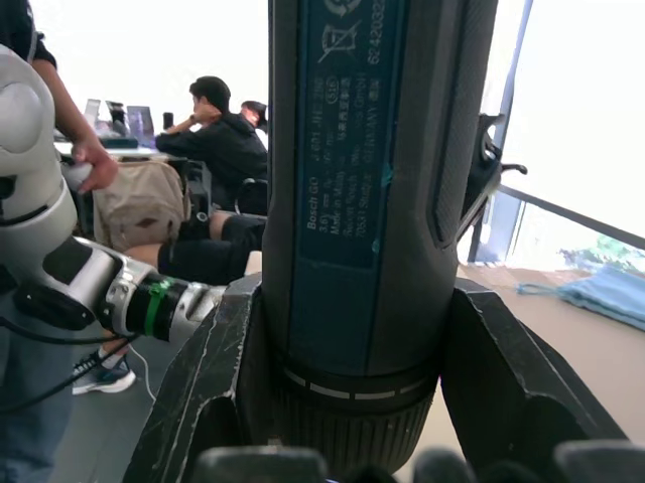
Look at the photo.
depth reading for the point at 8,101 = 24 cm
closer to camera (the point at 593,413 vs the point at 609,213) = the point at 593,413
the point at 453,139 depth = 6 cm
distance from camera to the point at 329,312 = 7 cm
